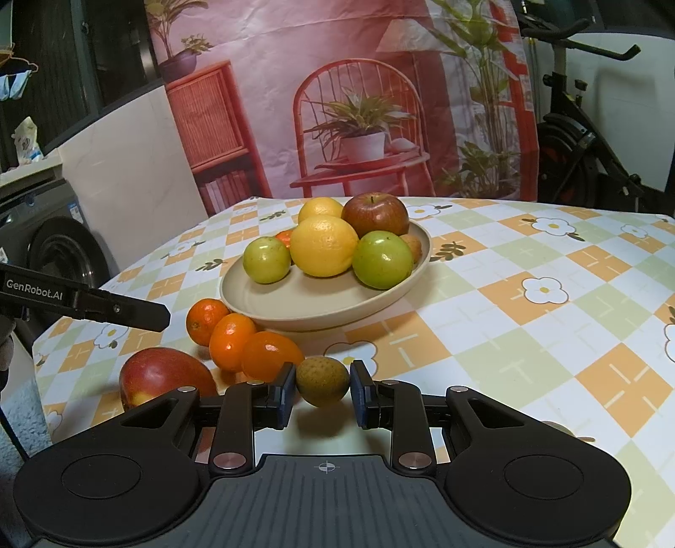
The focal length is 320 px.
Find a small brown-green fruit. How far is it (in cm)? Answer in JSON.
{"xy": [322, 380], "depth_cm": 13.3}
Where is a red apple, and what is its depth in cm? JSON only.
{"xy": [164, 376], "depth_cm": 13.3}
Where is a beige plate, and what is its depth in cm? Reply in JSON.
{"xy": [303, 320], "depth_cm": 20.7}
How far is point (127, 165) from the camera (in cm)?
103.8
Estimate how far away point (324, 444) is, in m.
0.151
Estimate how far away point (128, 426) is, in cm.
6.5
